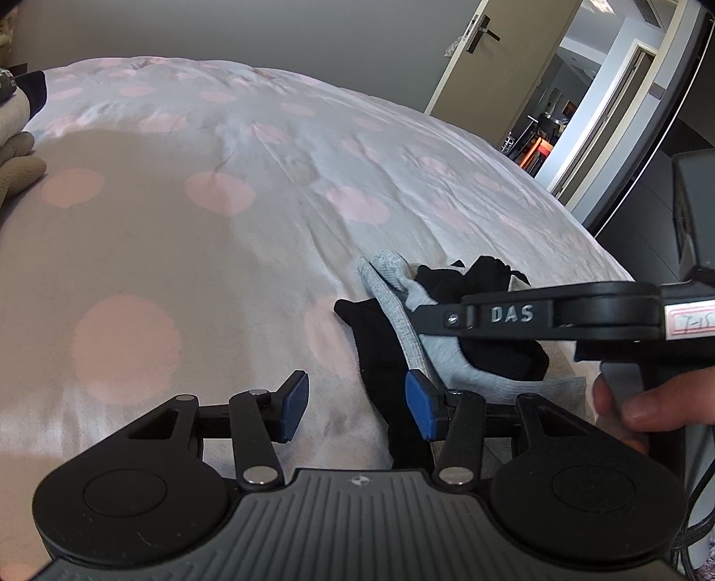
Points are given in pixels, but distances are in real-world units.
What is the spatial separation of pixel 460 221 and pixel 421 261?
0.471 ft

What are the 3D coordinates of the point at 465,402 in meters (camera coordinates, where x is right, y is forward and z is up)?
(0.032, 0.093, -0.031)

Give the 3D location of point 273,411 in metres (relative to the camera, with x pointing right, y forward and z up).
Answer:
(-0.027, 0.099, -0.036)

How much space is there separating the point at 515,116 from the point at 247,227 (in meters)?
2.393

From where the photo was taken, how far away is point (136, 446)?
5.9cm

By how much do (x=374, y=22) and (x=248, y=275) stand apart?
174.0 cm

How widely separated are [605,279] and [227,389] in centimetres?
77.1

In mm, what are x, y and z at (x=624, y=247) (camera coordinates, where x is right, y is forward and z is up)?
(1481, 1414, 283)

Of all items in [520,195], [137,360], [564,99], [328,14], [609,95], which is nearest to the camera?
[137,360]

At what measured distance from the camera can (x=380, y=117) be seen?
715mm

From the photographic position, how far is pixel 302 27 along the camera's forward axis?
119.6 cm

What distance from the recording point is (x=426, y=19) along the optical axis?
1293 mm

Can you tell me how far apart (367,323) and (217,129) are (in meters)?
0.344

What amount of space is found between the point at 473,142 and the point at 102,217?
1.059m

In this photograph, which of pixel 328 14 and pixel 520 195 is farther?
pixel 328 14

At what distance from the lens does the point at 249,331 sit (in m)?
0.200

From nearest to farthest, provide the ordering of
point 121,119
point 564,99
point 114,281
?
point 114,281, point 121,119, point 564,99

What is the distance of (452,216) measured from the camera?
17.17 inches

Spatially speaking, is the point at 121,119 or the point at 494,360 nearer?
the point at 494,360

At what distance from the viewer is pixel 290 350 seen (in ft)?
0.668

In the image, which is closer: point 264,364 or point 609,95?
point 264,364

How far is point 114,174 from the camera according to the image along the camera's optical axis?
242mm

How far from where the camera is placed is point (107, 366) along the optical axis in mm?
143
